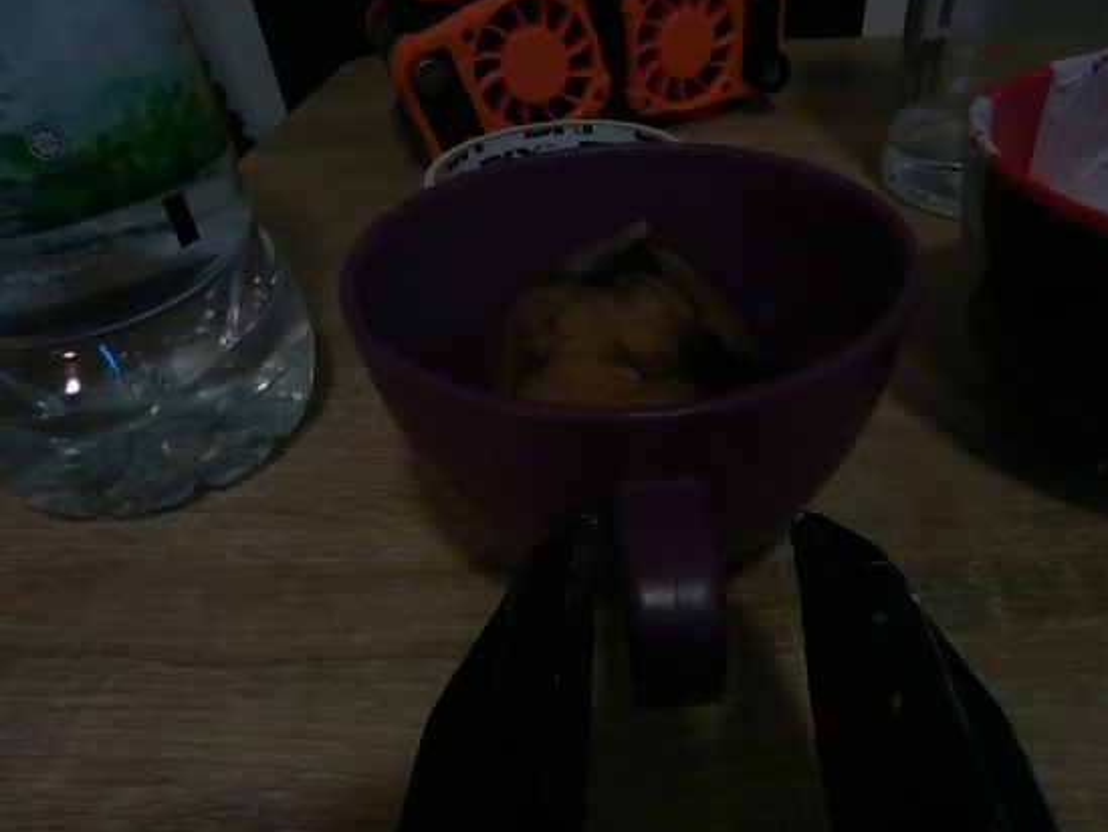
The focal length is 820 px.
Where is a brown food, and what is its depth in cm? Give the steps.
Location: (618, 334)
Opposite edges: (513, 313), (733, 313)
Size in pixels = 733 - 513 = 220 px
True size ≈ 4.6 cm
Distance from the camera = focal length × true size / size in pixels = 820 × 4.6 / 220 = 17.1 cm
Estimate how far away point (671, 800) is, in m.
0.125
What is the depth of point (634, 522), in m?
0.109
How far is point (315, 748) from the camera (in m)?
0.137
